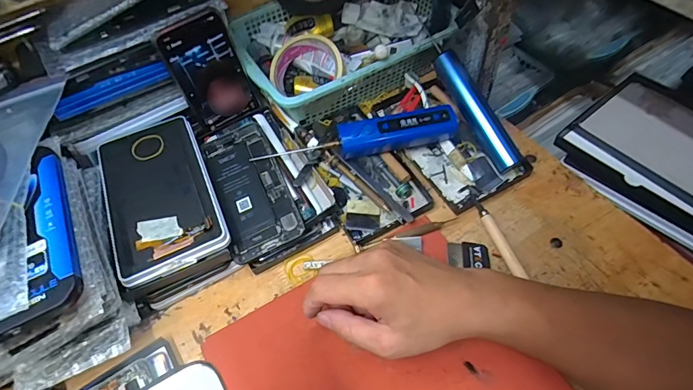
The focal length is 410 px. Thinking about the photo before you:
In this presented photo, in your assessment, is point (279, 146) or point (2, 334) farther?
point (279, 146)

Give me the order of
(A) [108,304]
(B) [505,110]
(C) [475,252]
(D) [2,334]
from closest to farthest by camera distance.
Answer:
(D) [2,334] < (A) [108,304] < (C) [475,252] < (B) [505,110]

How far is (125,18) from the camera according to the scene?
0.410 m

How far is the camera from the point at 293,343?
0.368 m

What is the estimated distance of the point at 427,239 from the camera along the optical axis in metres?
0.413

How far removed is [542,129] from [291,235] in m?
0.417

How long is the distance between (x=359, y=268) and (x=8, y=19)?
0.375 metres

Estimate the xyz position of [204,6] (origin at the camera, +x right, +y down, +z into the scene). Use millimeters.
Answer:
(-147, -195, 424)

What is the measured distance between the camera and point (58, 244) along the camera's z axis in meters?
0.308

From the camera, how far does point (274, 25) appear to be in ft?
1.814

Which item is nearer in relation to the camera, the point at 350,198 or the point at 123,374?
the point at 123,374

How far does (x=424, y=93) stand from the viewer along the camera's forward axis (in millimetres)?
498

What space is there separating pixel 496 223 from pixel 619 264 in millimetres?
116

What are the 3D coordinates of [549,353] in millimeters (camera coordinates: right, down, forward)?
(153, 119, 308)

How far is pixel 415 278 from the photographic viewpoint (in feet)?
1.024

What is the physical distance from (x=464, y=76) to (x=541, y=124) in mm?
209

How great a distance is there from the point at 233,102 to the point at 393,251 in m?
0.272

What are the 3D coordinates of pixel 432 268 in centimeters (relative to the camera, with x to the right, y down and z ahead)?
(6.9, 5.9, 33.0)

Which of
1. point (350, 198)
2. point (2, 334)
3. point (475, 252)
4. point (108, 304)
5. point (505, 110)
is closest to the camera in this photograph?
point (2, 334)

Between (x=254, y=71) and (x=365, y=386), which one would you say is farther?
(x=254, y=71)

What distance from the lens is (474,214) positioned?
420mm

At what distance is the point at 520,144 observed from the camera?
18.97 inches

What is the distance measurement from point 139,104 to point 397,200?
30.4 centimetres
